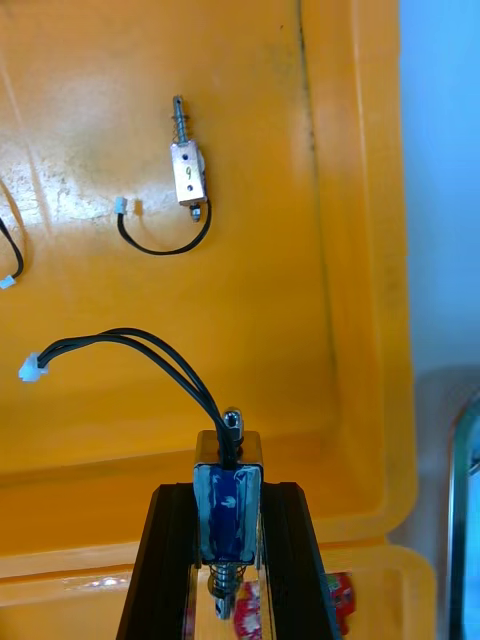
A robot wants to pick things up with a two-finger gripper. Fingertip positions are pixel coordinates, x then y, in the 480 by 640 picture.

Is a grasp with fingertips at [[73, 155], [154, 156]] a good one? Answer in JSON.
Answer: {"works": false, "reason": "misses"}

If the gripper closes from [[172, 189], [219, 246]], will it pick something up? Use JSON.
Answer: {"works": false, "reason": "finger_hits_object"}

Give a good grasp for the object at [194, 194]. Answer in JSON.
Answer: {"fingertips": [[155, 167], [224, 157]]}

